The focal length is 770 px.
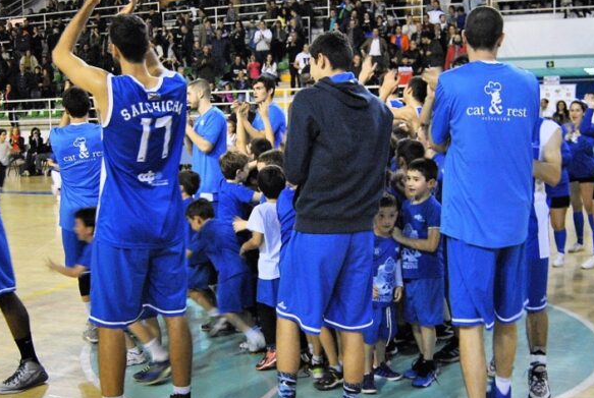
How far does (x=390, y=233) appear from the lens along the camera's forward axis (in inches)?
186

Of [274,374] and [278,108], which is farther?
[278,108]

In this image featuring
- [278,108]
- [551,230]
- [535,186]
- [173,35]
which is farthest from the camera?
[173,35]

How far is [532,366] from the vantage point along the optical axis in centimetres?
447

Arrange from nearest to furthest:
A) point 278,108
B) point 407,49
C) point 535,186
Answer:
point 535,186 < point 278,108 < point 407,49

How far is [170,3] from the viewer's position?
28426 mm

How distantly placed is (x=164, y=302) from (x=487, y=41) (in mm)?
2085

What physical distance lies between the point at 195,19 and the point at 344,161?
21.8 meters

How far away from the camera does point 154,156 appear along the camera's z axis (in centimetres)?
382

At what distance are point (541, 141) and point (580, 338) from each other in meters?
2.22

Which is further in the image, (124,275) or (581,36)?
(581,36)

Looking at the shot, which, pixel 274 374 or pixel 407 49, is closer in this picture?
pixel 274 374

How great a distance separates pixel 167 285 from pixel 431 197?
6.10 ft

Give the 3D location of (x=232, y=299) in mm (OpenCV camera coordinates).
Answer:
(-463, 728, 5501)

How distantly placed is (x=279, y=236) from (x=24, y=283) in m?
4.25

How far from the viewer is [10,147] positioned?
75.4 ft

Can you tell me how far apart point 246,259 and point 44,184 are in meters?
15.2

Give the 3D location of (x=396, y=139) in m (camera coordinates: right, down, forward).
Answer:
(0.83, -0.49, 6.46)

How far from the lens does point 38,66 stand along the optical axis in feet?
85.9

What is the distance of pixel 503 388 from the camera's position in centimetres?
413

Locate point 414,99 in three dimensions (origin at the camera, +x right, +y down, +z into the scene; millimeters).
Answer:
(934, -795, 6173)

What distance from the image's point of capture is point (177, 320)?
4038 mm

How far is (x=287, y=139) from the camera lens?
3791 millimetres
